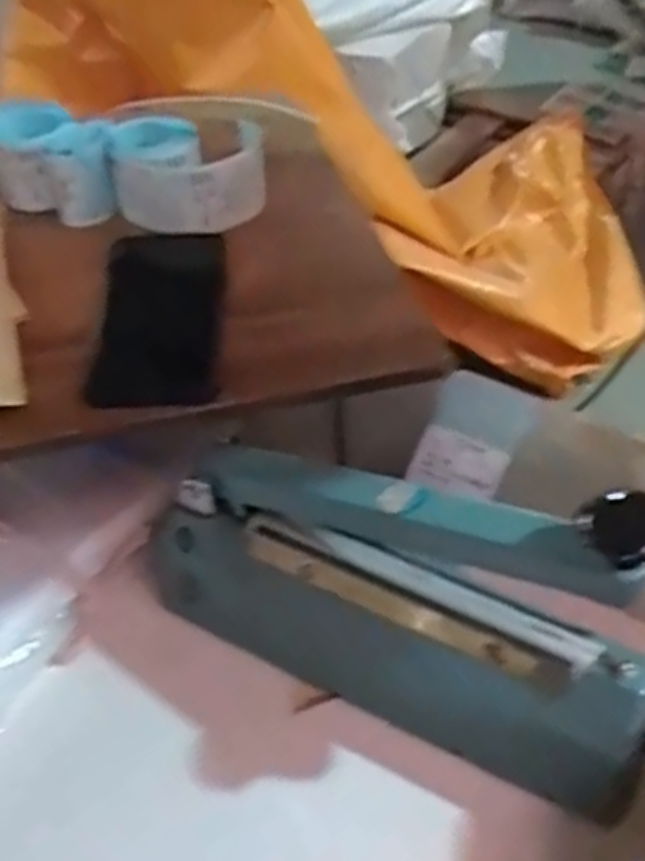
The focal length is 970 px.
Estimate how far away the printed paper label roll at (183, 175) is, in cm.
69.2
